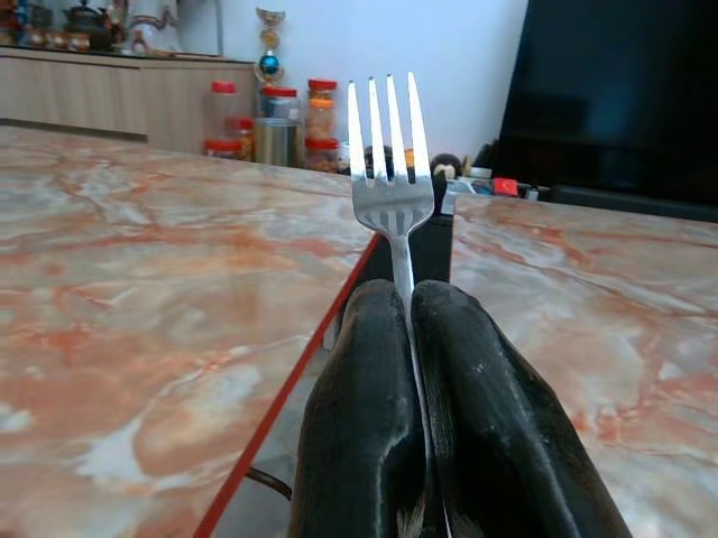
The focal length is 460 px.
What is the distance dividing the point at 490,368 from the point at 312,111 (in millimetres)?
1441

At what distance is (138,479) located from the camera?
0.763 feet

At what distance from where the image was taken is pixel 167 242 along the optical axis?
0.513 metres

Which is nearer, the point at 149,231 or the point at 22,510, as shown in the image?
the point at 22,510

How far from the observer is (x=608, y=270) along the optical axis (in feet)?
1.784

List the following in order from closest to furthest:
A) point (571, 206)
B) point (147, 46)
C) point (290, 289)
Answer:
point (290, 289) → point (571, 206) → point (147, 46)

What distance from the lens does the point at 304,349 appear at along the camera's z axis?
1.138 feet

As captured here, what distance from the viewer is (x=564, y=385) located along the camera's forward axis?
33.0cm

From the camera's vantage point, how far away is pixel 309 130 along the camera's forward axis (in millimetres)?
1428

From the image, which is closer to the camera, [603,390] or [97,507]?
[97,507]

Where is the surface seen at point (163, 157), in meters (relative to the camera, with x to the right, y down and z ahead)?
(-0.381, -0.213, 0.894)

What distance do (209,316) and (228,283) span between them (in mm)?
63

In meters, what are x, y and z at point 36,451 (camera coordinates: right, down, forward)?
(-0.170, 0.098, 0.243)

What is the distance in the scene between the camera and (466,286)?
474 mm

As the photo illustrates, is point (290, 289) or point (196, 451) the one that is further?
point (290, 289)

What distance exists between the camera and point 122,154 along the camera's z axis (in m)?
0.886

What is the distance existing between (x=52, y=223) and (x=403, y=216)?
556mm

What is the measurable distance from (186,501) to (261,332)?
6.02 inches

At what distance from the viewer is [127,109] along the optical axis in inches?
43.02

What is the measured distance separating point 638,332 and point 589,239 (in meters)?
0.271

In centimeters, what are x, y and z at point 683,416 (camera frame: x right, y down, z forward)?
(22.0, 10.1, 30.8)

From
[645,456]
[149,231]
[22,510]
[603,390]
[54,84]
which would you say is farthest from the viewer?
[54,84]

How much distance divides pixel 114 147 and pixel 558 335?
901 millimetres
